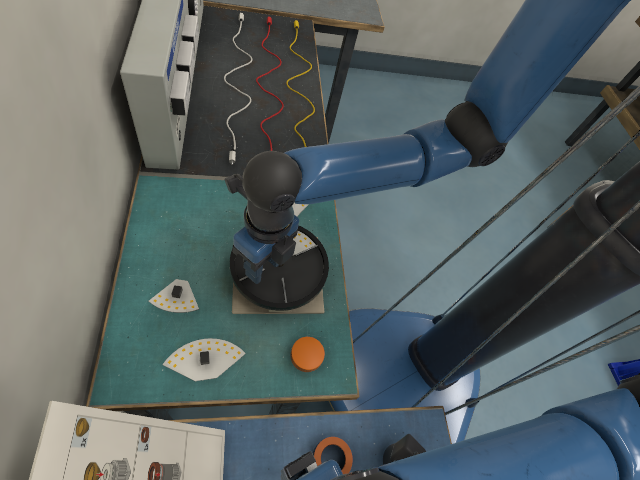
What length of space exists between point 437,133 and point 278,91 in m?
0.635

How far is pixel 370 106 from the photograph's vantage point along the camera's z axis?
2.426m

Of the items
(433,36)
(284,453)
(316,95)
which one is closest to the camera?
(284,453)

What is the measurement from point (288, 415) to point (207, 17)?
1141 mm

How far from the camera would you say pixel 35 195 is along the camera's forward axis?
1.529 ft

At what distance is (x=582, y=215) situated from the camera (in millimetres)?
662

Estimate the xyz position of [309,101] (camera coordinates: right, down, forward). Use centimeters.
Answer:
(-2.8, -37.2, 106.5)

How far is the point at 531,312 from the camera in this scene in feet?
2.708

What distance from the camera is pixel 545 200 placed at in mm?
2251

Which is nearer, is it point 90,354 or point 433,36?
point 90,354

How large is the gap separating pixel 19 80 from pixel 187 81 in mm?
367

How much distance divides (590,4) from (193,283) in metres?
0.686

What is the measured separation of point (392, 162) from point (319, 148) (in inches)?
4.01

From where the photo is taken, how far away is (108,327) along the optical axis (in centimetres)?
66.5

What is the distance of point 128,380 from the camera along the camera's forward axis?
0.627 m

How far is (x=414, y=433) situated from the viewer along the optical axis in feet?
2.169

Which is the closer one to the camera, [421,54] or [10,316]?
[10,316]

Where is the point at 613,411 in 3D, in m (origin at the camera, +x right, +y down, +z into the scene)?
(0.254, 0.149, 0.344)

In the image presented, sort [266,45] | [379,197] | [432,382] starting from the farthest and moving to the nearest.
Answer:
1. [379,197]
2. [432,382]
3. [266,45]

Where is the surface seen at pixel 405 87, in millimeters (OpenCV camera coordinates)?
(559, -998, 2598)

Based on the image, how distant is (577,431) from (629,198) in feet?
1.421

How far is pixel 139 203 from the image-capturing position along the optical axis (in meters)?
0.805

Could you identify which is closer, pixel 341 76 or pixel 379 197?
pixel 341 76
